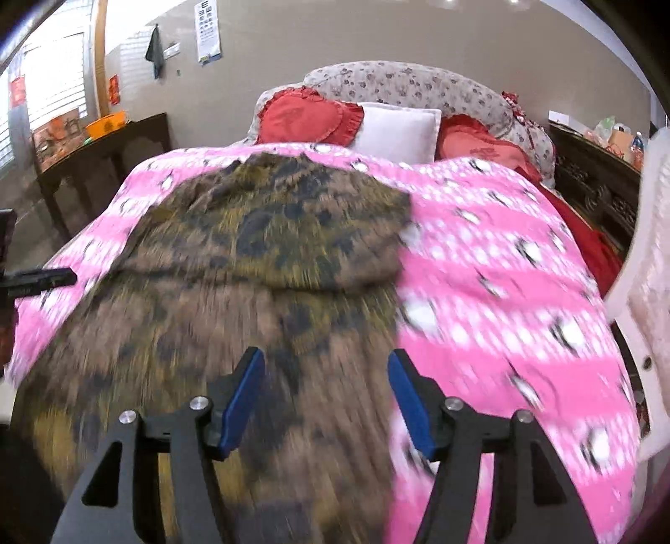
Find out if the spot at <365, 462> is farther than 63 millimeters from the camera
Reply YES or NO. YES.
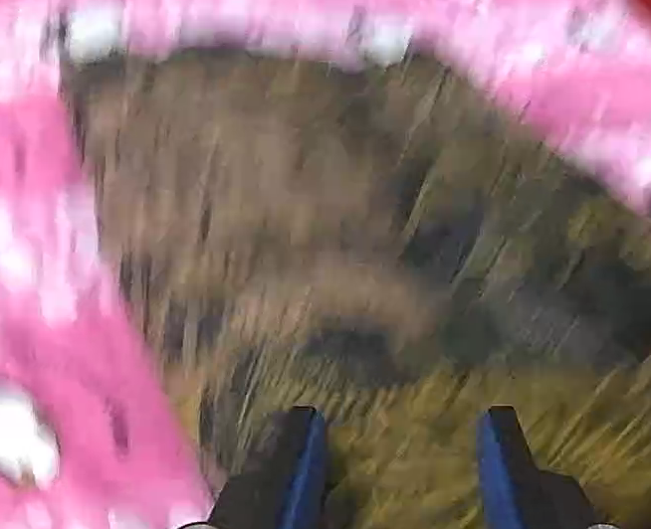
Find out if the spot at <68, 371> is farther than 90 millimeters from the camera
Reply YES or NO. YES.
